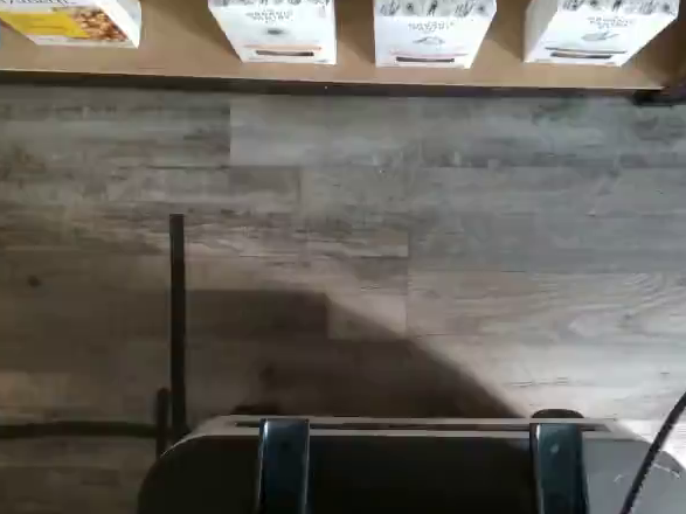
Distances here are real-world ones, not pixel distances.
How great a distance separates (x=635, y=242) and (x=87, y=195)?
0.748 meters

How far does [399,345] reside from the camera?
954 millimetres

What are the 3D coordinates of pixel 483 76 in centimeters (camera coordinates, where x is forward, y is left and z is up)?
(89.3, -17.7, 22.7)

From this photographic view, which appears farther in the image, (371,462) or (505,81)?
(505,81)

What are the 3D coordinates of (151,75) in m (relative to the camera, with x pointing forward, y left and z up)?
(0.919, 0.244, 0.231)

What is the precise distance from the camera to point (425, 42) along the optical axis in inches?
31.13

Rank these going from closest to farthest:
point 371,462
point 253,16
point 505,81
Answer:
point 371,462 → point 253,16 → point 505,81

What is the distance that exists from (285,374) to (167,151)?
346mm

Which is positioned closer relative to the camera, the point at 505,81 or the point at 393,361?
the point at 505,81

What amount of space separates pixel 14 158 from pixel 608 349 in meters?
0.849

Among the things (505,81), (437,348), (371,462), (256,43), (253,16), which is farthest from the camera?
(437,348)

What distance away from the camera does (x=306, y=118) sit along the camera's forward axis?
0.973m

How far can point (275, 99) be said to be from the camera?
976 millimetres

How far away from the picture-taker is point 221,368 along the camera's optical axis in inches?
38.07

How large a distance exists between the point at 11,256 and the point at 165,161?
0.248 m

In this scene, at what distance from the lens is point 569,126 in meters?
0.954

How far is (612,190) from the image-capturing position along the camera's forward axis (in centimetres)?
94.8

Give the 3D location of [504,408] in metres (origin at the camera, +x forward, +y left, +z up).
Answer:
(0.944, -0.218, -0.205)

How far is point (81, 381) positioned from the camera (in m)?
0.975

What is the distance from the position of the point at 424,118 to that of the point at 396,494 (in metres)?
0.557

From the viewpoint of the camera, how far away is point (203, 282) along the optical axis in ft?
3.191

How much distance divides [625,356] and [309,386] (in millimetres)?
429
